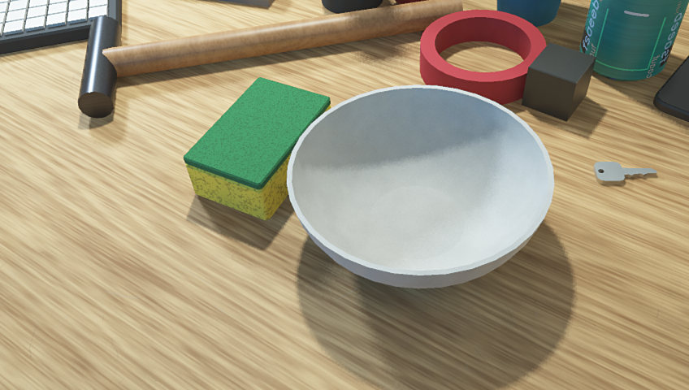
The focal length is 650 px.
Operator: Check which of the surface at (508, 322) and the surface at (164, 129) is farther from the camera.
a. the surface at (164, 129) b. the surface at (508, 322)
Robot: a
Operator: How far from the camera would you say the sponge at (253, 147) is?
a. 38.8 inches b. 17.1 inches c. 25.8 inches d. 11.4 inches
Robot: b
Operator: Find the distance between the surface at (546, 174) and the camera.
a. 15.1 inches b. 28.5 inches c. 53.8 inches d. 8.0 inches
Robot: a
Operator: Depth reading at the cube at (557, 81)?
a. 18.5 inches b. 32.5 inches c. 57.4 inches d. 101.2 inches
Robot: a
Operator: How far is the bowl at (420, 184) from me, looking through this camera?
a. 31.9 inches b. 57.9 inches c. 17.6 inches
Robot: c
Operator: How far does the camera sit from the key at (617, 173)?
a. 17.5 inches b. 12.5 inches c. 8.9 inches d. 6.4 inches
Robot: a
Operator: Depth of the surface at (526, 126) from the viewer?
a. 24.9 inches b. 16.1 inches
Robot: b
